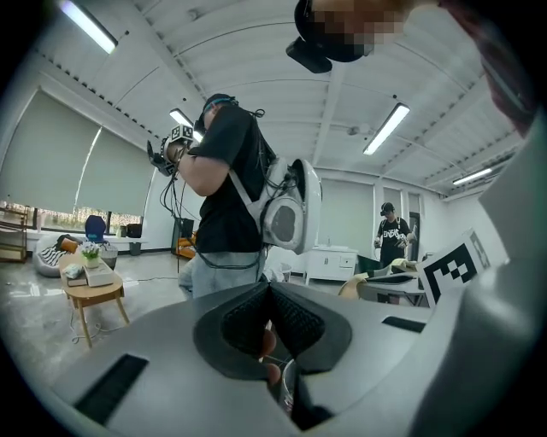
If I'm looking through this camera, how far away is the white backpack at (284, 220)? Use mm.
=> 428 millimetres
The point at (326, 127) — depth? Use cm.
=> 170.3 centimetres
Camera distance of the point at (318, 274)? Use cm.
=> 239.7 centimetres
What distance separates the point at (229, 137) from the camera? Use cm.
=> 32.0 centimetres
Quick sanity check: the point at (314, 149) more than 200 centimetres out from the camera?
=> yes
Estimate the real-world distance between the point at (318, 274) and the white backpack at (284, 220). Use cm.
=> 244.3 centimetres
